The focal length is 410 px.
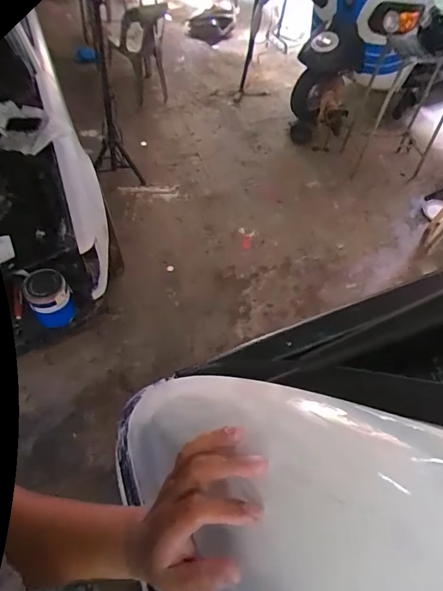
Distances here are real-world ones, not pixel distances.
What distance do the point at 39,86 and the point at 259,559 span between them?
257.2cm

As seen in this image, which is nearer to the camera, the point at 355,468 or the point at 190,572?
the point at 355,468

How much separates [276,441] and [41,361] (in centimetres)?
215.7

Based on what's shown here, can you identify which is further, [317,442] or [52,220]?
[52,220]

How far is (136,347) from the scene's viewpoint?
88.57 inches

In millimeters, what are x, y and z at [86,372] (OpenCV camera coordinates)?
(-725, 412, 2198)

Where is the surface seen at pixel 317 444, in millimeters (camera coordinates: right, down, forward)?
(65, 101, 278)

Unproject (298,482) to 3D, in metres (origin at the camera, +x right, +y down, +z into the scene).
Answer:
(0.052, 0.125, 0.273)

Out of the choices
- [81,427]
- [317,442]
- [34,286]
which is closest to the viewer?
[317,442]

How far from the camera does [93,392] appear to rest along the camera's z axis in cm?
215.8

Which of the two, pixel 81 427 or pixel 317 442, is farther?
pixel 81 427

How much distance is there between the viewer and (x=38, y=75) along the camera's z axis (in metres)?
2.268

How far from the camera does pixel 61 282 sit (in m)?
1.737

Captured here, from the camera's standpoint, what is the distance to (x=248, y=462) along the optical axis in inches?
11.60

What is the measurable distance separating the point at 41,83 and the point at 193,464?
8.448 ft

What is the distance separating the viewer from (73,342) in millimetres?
2248

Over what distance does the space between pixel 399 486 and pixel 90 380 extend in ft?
7.088

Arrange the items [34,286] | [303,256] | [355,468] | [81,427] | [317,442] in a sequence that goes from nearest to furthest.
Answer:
[355,468], [317,442], [34,286], [81,427], [303,256]

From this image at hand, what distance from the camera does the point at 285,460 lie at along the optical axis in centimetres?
28.5

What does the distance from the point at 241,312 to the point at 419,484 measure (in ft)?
7.086

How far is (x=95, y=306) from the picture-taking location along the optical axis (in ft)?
6.338

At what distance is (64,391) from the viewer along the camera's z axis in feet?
7.166

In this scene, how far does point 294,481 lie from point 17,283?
5.625ft
